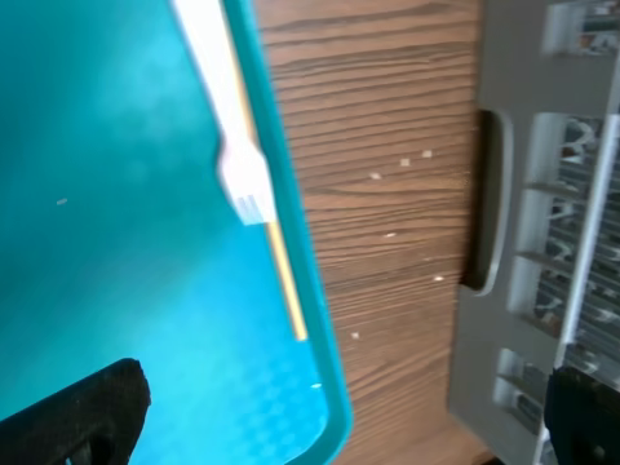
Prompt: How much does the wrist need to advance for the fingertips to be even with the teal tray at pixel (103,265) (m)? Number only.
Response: 0.126

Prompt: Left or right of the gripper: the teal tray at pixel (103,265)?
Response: left

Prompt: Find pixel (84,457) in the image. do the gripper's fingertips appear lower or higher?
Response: higher

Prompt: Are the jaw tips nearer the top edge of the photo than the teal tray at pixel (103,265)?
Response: no

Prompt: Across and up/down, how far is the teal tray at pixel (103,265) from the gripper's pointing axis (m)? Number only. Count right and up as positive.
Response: -0.133, -0.044

